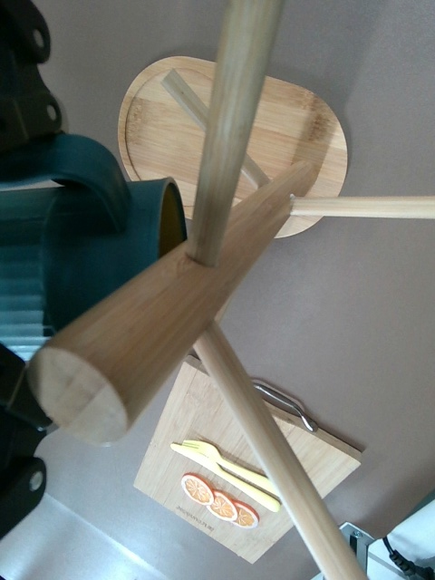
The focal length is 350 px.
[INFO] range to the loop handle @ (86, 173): 4 inches
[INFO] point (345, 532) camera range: 19 inches
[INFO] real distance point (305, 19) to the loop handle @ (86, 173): 10 inches
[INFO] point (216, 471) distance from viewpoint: 20 inches
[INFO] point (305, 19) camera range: 10 inches
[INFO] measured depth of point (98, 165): 4 inches
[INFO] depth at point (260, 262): 14 inches
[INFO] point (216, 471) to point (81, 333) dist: 20 inches
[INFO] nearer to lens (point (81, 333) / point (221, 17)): point (81, 333)
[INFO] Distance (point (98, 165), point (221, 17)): 10 inches
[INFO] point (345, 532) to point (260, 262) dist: 16 inches
